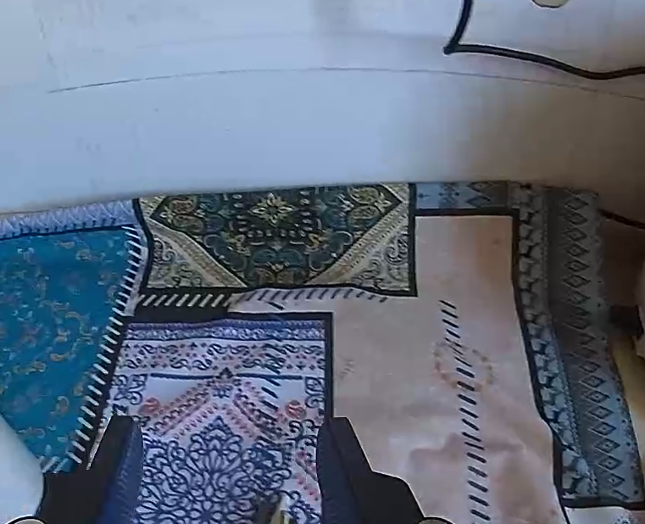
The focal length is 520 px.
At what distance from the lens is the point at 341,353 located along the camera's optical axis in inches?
15.71

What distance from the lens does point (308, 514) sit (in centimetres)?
30.6

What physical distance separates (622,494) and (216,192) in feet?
1.353

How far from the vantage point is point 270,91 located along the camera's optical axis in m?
0.388

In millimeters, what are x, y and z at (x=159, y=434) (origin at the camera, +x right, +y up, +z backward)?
(-113, -122, -341)

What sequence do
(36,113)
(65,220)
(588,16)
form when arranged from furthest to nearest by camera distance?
(65,220) → (36,113) → (588,16)

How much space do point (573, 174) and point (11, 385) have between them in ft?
1.699

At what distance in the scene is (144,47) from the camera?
0.357m

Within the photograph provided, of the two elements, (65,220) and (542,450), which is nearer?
(542,450)

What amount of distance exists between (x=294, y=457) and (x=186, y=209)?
9.14 inches

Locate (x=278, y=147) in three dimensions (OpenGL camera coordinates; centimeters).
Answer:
(-3.4, 9.5, -42.4)

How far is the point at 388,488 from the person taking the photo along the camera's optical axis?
0.090 meters

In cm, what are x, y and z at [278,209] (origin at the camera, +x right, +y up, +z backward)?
(-3.7, 4.4, -44.4)

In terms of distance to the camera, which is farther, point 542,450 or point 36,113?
point 36,113

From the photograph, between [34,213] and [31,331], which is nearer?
[31,331]

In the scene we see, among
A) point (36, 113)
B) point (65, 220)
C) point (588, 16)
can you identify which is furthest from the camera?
point (65, 220)

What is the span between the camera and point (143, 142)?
0.417m

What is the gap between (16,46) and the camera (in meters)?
0.343

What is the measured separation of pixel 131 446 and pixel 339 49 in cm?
33.4

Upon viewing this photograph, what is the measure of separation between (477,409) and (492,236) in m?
0.162

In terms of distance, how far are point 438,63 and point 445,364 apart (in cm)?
22.5

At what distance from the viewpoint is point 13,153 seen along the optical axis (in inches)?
16.29

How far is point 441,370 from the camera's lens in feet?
1.257
